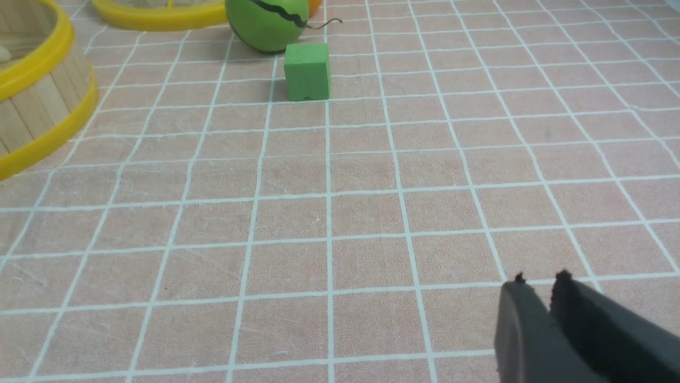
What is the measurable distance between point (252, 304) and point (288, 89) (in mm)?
206

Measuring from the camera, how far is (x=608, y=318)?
90 mm

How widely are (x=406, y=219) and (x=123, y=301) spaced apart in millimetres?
171

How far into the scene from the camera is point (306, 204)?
31.8 cm

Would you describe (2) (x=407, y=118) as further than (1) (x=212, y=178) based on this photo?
Yes

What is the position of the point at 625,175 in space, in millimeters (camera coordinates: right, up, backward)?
(188, 17, -331)

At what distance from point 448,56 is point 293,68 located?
0.160 metres

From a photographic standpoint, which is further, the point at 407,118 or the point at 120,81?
the point at 120,81

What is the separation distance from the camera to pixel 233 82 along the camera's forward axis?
0.437 m

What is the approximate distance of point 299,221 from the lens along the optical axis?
0.307 m

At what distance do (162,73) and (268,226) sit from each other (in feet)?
0.775

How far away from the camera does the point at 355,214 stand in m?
0.310

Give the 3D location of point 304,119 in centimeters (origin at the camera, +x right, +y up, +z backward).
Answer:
(-3.7, 6.6, -39.0)

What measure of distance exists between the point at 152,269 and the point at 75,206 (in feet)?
0.291

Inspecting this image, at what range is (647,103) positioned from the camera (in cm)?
39.5

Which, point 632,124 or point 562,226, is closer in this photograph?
point 562,226

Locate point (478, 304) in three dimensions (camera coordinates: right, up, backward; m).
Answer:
(0.069, -0.056, -0.259)

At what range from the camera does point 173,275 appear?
0.280 metres

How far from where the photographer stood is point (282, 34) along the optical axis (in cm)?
45.0

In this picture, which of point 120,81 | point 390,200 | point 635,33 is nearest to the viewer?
point 390,200

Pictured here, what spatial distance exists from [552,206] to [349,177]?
0.441ft

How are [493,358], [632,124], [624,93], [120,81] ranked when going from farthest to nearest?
[120,81]
[624,93]
[632,124]
[493,358]

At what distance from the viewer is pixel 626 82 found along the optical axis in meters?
0.419
